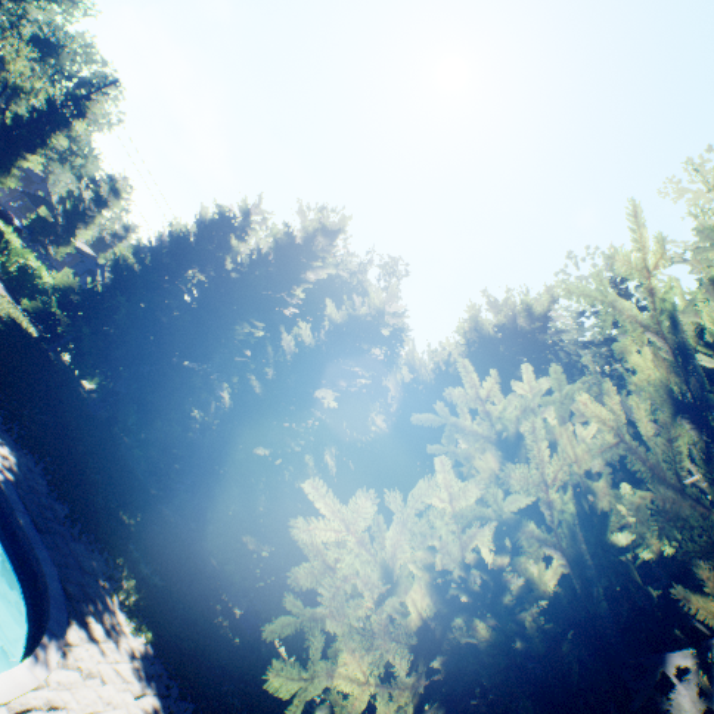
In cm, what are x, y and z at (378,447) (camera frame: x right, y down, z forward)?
(75, 295, 1580)

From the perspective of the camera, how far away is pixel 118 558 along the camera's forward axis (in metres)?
10.7

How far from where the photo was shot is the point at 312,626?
5.89 m

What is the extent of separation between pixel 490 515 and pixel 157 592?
10.0 m

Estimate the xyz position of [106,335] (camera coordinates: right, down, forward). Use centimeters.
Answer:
(-1027, -96, 2001)

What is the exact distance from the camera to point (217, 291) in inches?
827

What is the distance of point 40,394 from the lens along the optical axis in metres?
15.2

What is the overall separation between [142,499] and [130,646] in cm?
834

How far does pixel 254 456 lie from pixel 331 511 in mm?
15163

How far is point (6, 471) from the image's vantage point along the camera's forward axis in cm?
936

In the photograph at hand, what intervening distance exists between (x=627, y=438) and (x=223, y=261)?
1938 cm

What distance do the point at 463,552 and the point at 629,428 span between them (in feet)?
21.0

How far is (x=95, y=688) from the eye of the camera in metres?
6.76

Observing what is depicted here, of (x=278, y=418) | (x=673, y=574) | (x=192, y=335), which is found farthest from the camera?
(x=192, y=335)

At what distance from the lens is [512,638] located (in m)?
3.81

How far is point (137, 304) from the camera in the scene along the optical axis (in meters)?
21.1

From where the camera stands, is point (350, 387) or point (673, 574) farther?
point (350, 387)

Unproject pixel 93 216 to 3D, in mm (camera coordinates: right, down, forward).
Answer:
(-36240, -19680, 65960)

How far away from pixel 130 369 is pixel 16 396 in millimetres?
6027

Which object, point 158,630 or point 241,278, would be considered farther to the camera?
point 241,278

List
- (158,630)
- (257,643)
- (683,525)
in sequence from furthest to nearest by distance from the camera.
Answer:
(257,643)
(158,630)
(683,525)

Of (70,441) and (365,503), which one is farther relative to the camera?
(70,441)

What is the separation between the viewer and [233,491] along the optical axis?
52.9 feet
